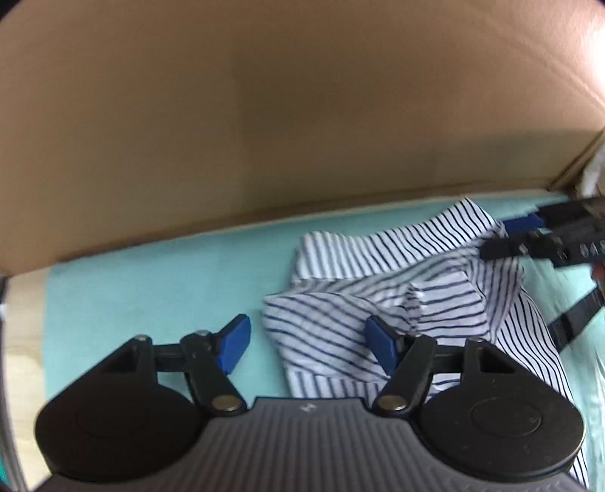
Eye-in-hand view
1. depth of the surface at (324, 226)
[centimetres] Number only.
22.5
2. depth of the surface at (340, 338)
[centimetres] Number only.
14.5
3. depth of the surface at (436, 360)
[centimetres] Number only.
8.2
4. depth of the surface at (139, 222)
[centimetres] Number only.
18.8
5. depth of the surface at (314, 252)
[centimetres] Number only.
17.6
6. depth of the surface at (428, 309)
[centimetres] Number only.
16.3
